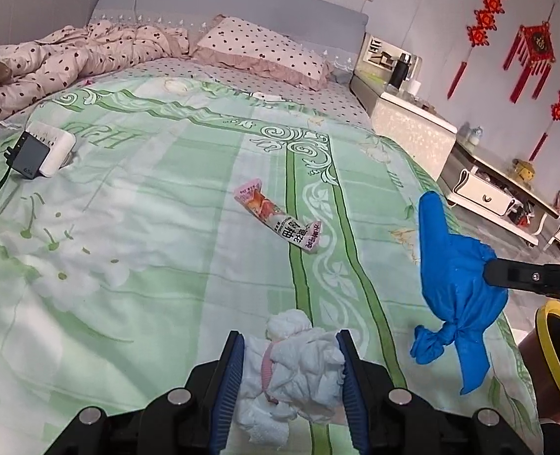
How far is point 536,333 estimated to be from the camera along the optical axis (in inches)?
13.93

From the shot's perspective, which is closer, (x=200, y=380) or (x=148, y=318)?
(x=200, y=380)

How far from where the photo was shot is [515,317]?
49.01 inches

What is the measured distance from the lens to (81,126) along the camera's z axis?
0.499m

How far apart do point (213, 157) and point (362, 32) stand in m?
1.908

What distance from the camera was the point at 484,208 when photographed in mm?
2006

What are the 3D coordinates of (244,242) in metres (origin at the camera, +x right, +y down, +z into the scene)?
(-0.043, 0.018, 0.367)

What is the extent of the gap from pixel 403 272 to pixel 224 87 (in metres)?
0.792

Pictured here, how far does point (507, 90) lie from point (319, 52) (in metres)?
1.817

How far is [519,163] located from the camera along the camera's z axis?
2290 millimetres

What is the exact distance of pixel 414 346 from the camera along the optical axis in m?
0.183

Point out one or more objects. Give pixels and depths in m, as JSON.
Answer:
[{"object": "crumpled white tissue", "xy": [294, 371], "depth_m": 0.105}, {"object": "green bedspread", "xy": [140, 246], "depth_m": 0.316}]

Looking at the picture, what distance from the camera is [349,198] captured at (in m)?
0.519

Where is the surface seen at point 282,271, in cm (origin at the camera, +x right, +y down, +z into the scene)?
(0.3, 4.9, 34.1)

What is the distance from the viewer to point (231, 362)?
3.90 inches

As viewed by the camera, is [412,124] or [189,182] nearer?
[189,182]

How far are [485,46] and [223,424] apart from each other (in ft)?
9.719

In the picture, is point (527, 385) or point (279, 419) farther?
point (527, 385)
